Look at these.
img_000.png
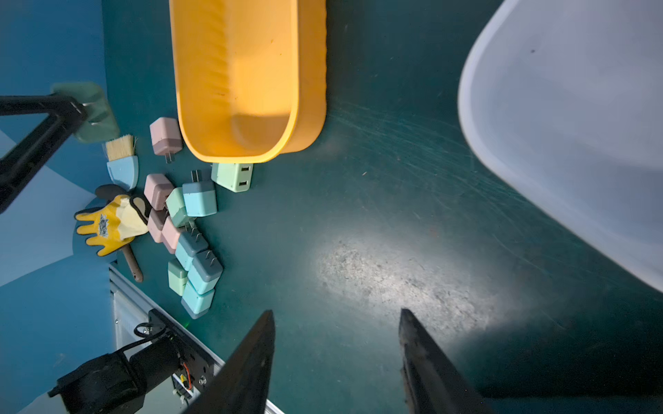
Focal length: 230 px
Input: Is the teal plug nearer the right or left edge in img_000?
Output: left
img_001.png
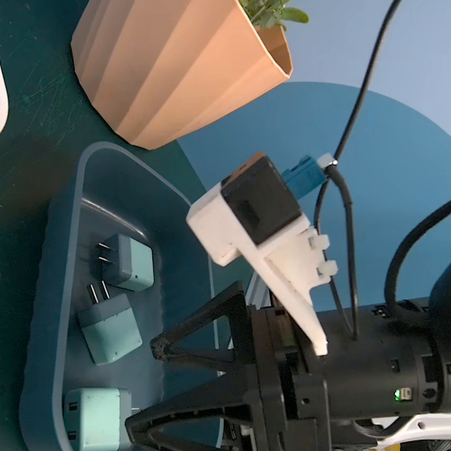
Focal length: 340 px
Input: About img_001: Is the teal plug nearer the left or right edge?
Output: left
